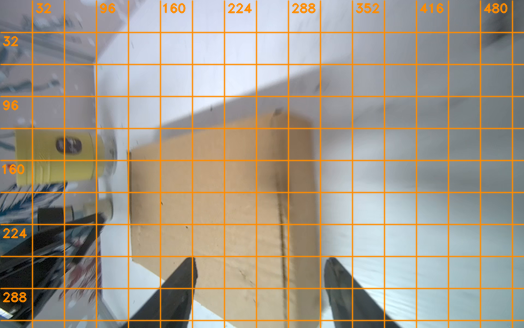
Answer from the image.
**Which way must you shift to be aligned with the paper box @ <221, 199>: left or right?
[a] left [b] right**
a

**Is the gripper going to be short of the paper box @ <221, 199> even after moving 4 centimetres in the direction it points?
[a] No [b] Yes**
b

